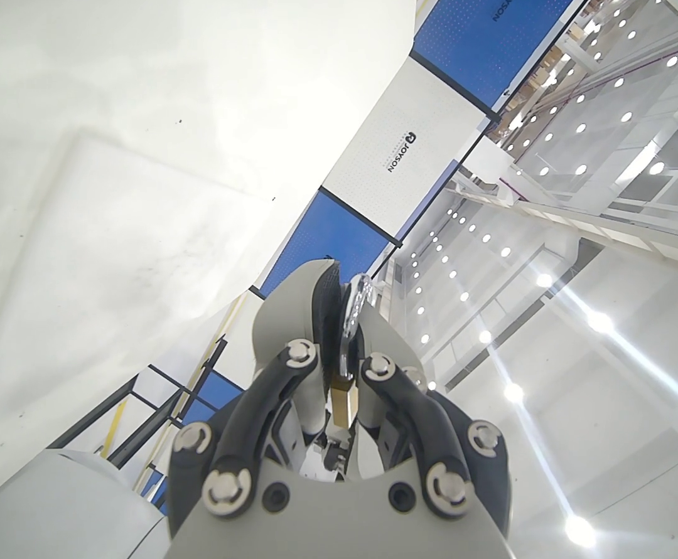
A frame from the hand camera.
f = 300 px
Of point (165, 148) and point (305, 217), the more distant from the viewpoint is point (305, 217).
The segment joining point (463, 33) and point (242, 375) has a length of 16.9 ft.
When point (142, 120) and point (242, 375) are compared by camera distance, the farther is point (242, 375).
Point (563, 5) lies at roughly 7.3 ft from the camera.
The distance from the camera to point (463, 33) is 8.2 ft.
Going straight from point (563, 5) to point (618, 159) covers 18.7 ft.
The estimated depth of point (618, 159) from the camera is 19.9 ft.
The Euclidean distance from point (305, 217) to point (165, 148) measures 11.1 ft.
